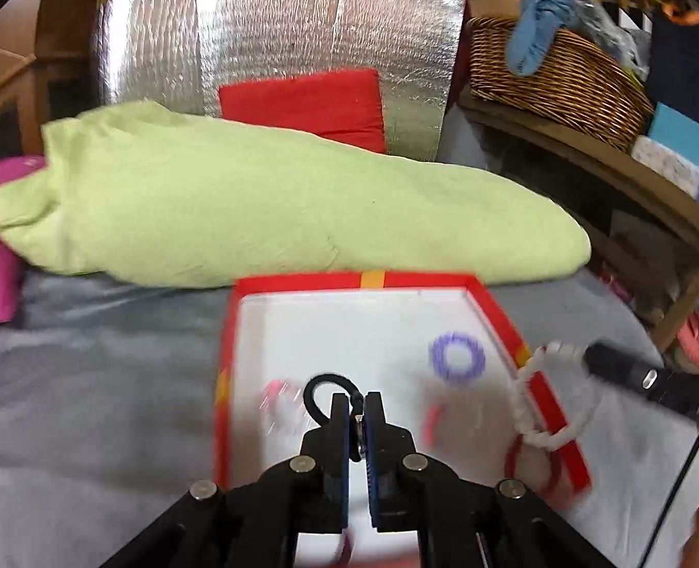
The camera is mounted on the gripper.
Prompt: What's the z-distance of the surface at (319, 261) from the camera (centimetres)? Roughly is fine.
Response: 32

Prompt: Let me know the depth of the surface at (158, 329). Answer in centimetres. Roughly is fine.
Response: 28

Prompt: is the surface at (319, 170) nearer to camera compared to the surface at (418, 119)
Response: yes

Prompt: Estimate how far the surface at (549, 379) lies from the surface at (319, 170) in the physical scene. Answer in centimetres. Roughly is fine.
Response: 32

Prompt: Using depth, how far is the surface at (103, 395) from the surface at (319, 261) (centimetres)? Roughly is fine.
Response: 25

